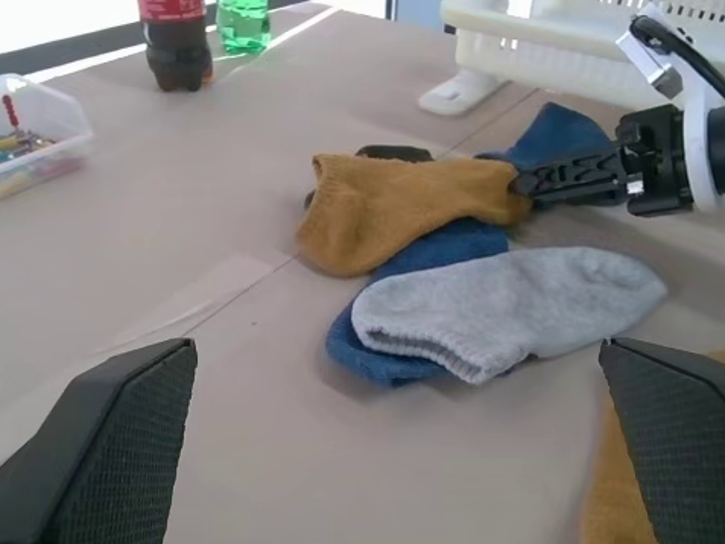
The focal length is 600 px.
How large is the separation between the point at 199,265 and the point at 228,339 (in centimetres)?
7.1

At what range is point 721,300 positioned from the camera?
34.7 centimetres

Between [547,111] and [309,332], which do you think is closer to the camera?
[309,332]

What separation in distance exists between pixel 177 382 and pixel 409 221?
0.952 ft

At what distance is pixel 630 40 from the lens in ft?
0.977

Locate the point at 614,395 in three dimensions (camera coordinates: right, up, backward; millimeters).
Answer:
(41, -20, -98)

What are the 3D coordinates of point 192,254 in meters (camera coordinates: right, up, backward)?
(-0.105, 0.011, -0.368)

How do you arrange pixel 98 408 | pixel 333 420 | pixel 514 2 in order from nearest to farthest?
pixel 98 408
pixel 333 420
pixel 514 2

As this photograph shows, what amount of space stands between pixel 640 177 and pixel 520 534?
214 millimetres

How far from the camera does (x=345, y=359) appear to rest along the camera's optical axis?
28.6 cm

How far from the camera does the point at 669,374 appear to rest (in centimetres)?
8.2

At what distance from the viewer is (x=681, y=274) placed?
0.367 m

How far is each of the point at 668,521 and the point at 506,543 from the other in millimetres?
153

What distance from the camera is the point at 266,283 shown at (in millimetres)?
348

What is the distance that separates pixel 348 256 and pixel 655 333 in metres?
0.175

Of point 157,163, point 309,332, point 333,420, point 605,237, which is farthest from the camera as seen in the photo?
point 157,163

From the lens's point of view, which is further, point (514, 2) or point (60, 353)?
point (514, 2)

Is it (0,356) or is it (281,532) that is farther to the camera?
(0,356)

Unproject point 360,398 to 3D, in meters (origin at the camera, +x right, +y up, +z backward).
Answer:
(-0.001, -0.059, -0.276)

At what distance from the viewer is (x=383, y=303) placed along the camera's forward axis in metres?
0.315

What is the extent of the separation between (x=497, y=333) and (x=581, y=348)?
4.8 centimetres

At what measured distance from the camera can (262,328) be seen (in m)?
0.315

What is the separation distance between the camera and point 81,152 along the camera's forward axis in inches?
18.01
